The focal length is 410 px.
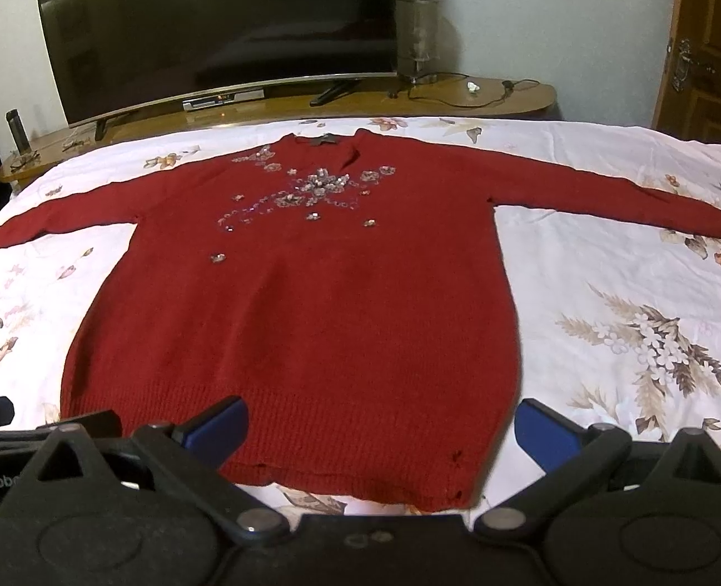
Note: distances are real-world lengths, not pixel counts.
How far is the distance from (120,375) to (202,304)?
3.83 inches

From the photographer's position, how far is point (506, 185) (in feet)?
1.57

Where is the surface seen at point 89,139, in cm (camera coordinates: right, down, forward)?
(-93.3, -52.5, 112.6)

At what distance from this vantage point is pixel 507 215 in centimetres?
43.7

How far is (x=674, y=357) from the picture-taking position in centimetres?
28.0

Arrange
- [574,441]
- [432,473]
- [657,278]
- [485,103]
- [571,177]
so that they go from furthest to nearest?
[485,103], [571,177], [657,278], [432,473], [574,441]

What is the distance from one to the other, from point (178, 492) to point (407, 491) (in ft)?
0.61

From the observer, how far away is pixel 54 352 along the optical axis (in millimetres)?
324

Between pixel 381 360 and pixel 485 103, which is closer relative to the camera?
pixel 381 360

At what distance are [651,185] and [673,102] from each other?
0.95m

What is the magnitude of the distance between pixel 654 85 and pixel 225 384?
1.64 meters

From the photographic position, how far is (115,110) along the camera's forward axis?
1.11 m

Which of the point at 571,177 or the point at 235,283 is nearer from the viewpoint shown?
the point at 235,283

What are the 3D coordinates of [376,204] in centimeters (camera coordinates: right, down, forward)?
(1.7, -9.9, 46.0)

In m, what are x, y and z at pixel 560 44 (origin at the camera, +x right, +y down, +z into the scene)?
(0.651, -0.835, 1.080)

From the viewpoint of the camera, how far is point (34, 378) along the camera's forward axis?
301mm

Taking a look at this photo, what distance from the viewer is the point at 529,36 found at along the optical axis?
3.562ft

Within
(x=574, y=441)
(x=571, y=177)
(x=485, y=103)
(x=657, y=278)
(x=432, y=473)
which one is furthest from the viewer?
(x=485, y=103)

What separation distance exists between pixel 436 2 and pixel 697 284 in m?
1.06

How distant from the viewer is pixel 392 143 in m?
0.57

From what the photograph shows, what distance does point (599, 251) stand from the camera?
0.39 m

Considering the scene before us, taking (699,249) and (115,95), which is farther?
(115,95)

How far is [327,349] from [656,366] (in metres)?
0.27
